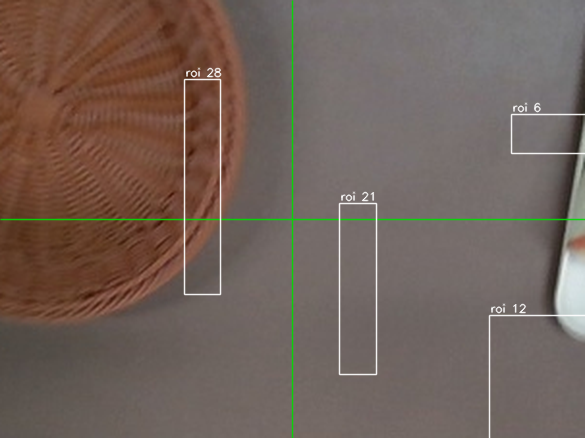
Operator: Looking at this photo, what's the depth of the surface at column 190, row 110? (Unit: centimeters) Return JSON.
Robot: {"result_cm": 54.9}
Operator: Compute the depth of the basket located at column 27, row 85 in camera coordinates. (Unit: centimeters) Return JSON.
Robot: {"result_cm": 54.5}
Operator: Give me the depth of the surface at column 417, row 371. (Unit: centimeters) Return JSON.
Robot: {"result_cm": 61.0}
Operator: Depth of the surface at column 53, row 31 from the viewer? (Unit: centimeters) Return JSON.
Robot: {"result_cm": 53.7}
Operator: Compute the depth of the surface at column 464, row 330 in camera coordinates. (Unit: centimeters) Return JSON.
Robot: {"result_cm": 60.5}
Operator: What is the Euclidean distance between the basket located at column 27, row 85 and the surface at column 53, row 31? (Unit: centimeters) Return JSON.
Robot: {"result_cm": 4.2}
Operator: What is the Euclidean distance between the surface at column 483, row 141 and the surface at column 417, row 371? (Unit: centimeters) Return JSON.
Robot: {"result_cm": 18.8}
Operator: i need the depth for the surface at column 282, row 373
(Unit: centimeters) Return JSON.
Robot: {"result_cm": 60.6}
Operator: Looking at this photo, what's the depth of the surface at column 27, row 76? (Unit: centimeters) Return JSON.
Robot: {"result_cm": 54.3}
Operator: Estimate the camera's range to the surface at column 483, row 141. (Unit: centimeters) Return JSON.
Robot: {"result_cm": 57.9}
